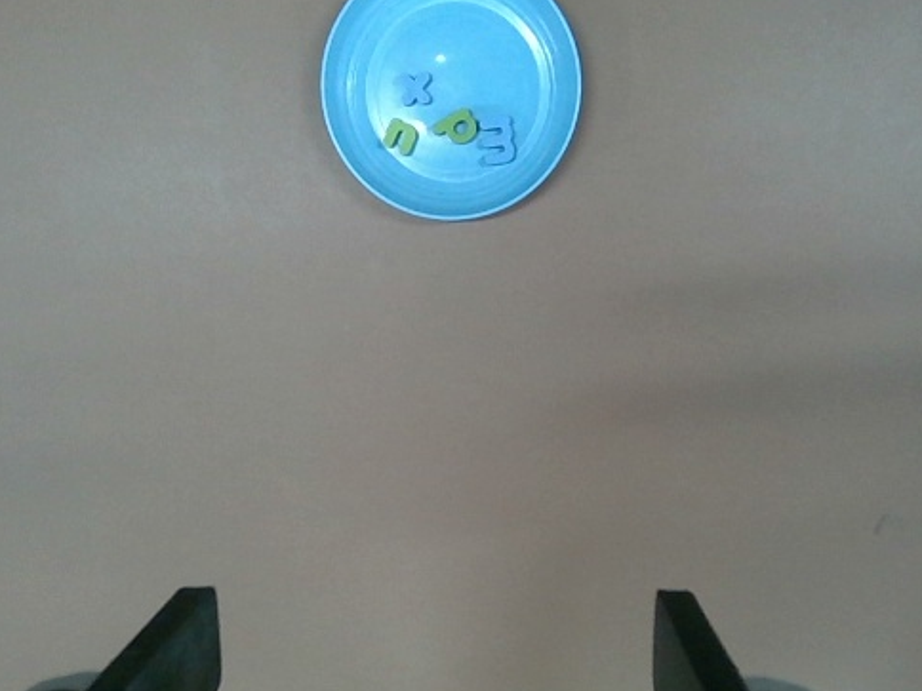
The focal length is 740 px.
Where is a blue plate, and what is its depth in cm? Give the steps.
Pixel: (452, 69)
Edges: (322, 84), (580, 84)
Size in pixels = 580 - 322 = 258 px
Physical size: about 19.8 cm
Distance = focal length * physical size / size in pixels = 740 * 19.8 / 258 = 56.8 cm
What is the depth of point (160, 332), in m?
0.62
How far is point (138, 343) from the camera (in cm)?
62.4
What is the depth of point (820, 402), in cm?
62.9
